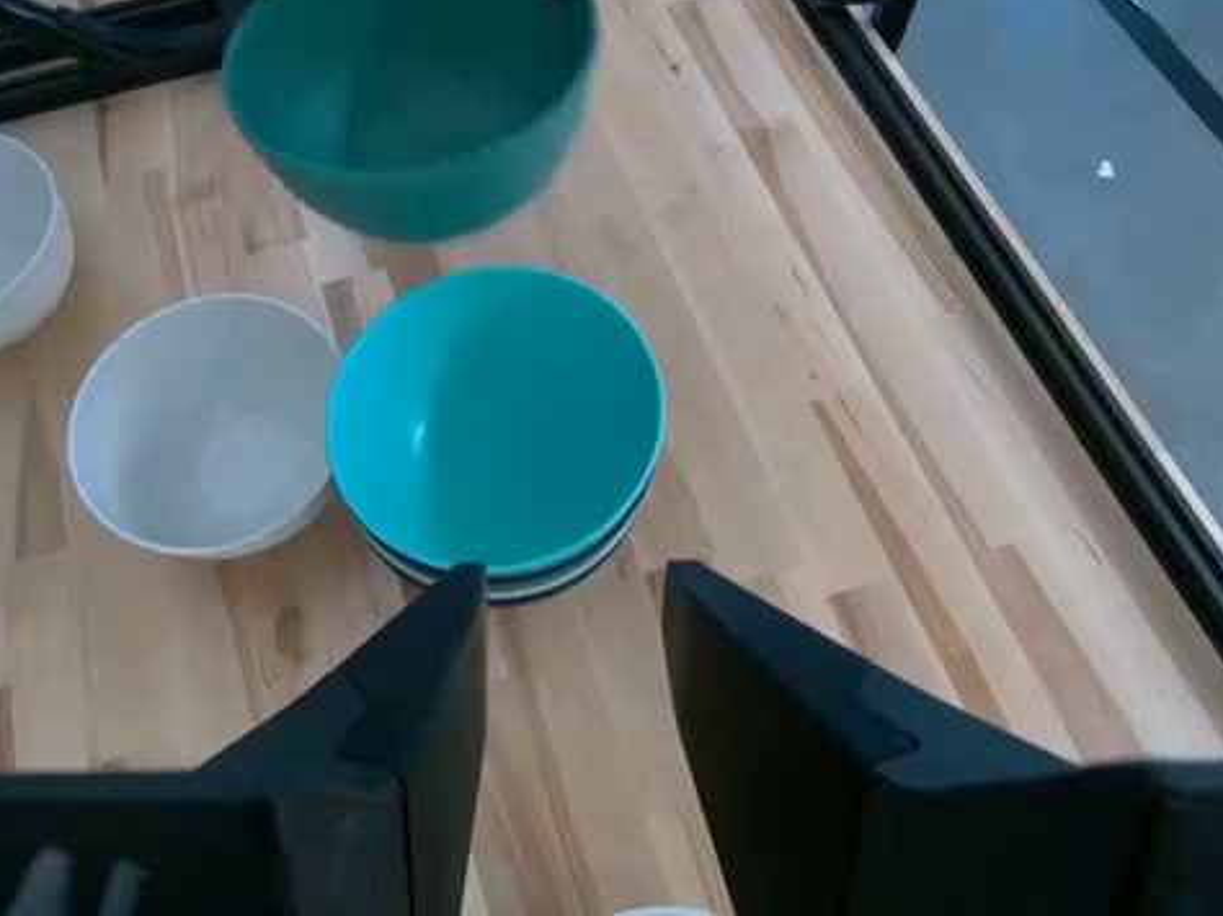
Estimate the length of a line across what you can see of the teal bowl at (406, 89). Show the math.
Real size ~ 13.1 cm
Edges: (233, 114), (581, 114)
Size in pixels = 581 - 233 = 348 px
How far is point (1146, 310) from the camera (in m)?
1.536
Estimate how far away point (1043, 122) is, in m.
1.729
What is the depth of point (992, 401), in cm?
51.3
